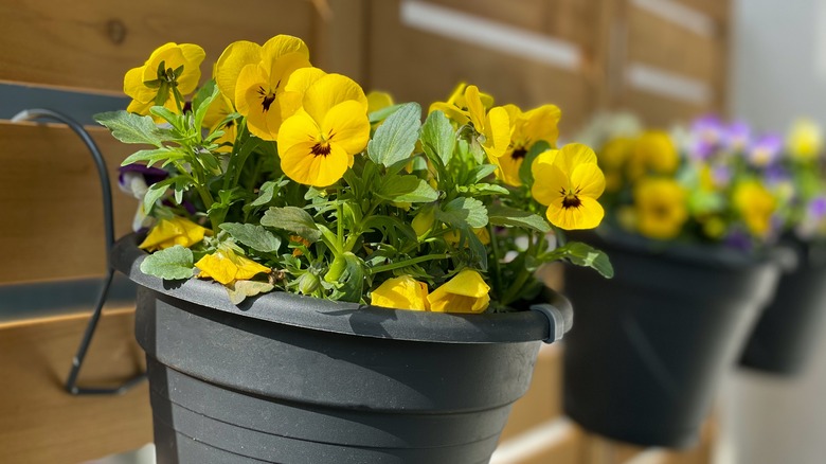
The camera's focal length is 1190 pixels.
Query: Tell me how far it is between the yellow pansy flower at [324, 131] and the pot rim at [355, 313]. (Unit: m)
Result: 0.079 metres
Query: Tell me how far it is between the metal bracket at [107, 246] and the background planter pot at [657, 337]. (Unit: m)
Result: 0.550 metres
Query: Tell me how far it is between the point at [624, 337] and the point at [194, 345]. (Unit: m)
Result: 0.578 metres
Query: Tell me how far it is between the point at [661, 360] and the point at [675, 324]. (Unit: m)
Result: 0.039 metres
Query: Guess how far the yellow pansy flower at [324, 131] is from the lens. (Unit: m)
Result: 0.514 metres
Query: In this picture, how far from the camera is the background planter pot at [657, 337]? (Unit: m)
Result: 1.017 metres
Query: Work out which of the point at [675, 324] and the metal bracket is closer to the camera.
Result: the metal bracket
